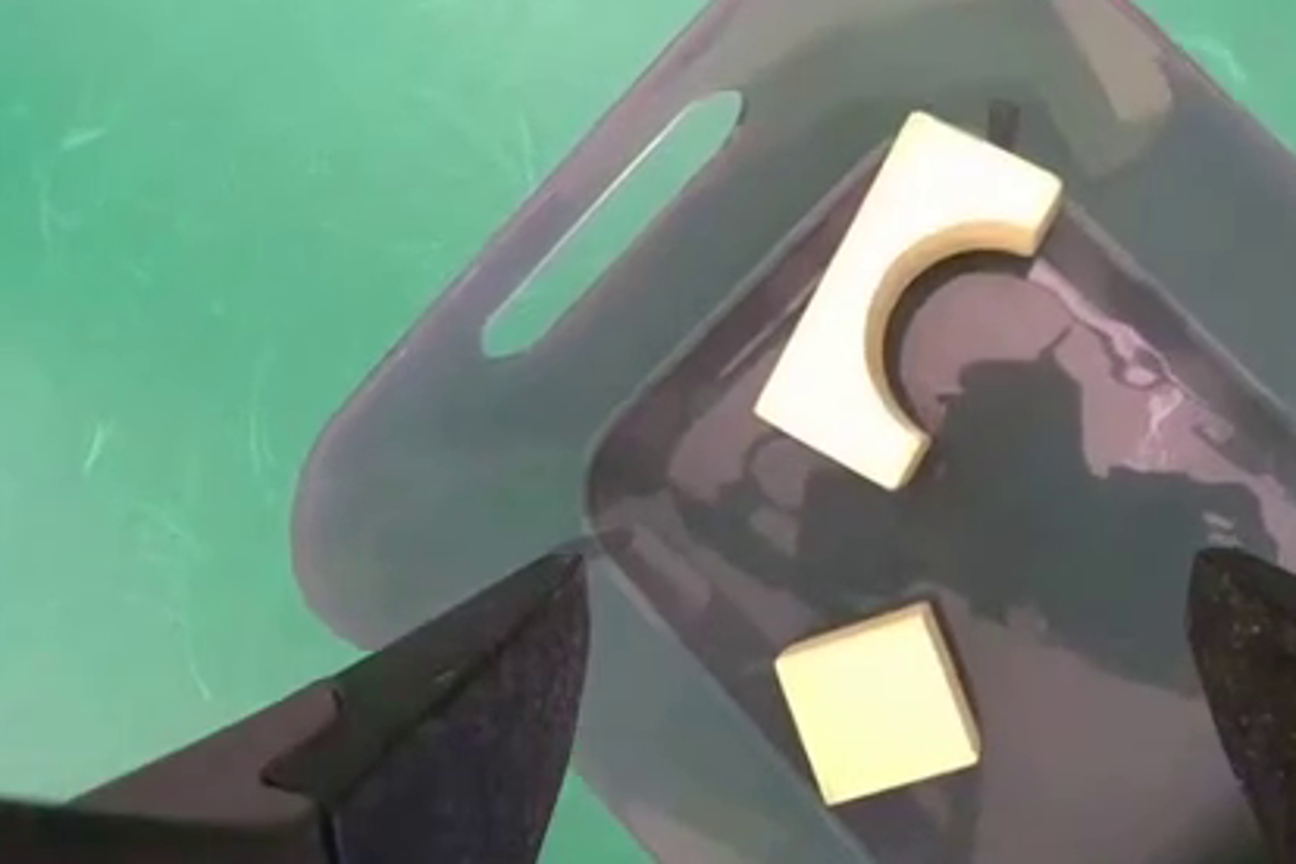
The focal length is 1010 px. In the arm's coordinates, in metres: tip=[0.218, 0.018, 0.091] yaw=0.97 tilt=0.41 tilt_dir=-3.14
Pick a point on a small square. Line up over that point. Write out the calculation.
Small square: at (871, 709)
Where the gripper would land: (954, 502)
Gap right in the picture ≈ -0.013 m
Gap up in the picture ≈ -0.037 m
Picture right, in the arm's axes = (cos(yaw), sin(yaw)) = (cos(0.97), sin(0.97)) = (0.565, 0.825)
Picture up, in the arm's axes = (-sin(yaw), cos(yaw)) = (-0.825, 0.565)
Move = gap right * picture right + gap up * picture up = -0.013 * (0.565, 0.825) + (-0.037) * (-0.825, 0.565) = (0.023, -0.032) m
Goal = tip + move = (0.218, 0.018) + (0.023, -0.032) = (0.241, -0.014) m
Distance to move = sqrt(0.023^2 + (-0.032)^2) = 0.039 m
Lined up before moving (within 0.02 m)? 0.039 >= 0.02, so no
